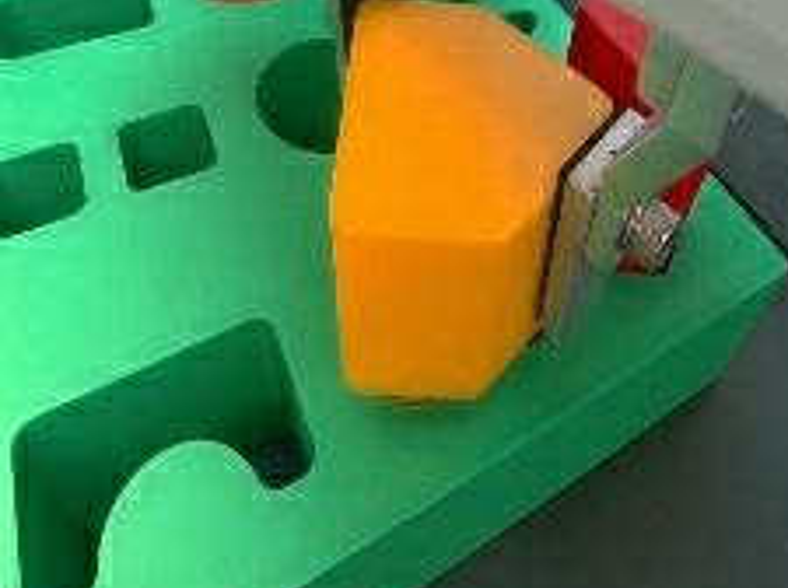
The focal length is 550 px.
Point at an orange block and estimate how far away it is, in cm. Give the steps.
Location: (460, 127)
Edges: (334, 185), (548, 219)
Apparent size = √((548 − 334)² + (219 − 185)²) = 217 px
Real size ≈ 4.4 cm
Distance from the camera = focal length × real size / apparent size = 550 × 4.4 / 217 = 11.2 cm
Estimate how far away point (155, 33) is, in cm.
20.5
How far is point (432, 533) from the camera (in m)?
0.139
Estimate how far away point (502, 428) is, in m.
0.138
